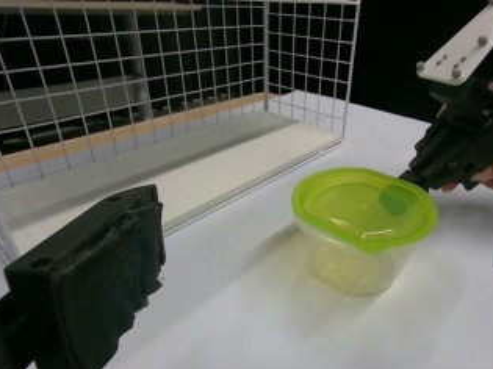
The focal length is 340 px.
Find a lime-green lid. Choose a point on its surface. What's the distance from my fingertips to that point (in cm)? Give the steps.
Where the fingertips would meet: at (326, 210), depth: about 11.4 cm
Lime-green lid: at (365, 208), depth: about 26.0 cm
Forward = object depth - fingertip depth = 26.0 - 11.4 = 14.6 cm
Right of the fingertips: about 4.2 cm
Down from the fingertips: about 0.8 cm
Total distance = sqrt(forward^2 + right^2 + down^2) = sqrt(14.6^2 + 4.2^2 + 0.8^2) = 15.2 cm
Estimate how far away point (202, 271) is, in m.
0.27
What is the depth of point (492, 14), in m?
0.26
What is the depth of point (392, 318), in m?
0.24
